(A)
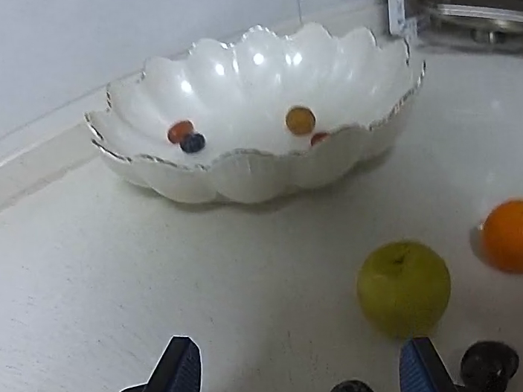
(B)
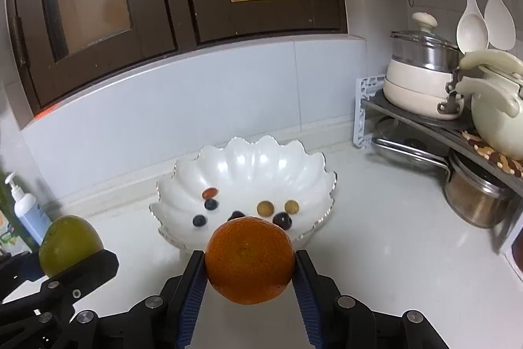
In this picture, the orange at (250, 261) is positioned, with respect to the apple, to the right.
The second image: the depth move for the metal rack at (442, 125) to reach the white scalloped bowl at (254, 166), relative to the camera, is farther
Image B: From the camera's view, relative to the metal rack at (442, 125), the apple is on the left.
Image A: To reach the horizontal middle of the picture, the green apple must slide left.
